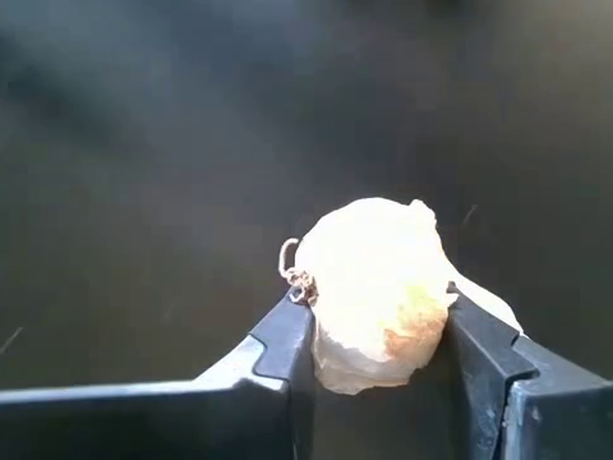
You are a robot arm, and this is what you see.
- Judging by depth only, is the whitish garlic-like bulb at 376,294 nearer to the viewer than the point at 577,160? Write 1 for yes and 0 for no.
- 1
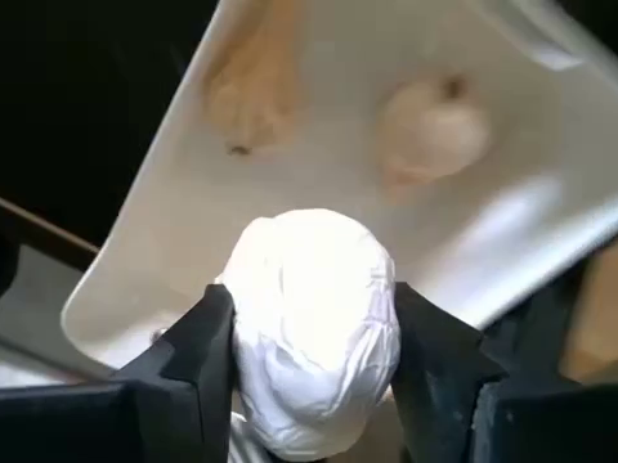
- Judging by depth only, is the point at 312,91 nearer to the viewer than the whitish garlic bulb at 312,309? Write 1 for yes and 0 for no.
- 0
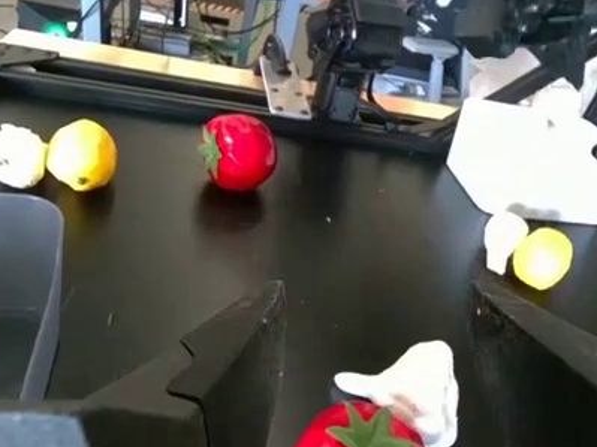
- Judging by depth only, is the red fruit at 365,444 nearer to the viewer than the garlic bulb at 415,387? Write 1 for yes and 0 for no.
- 1
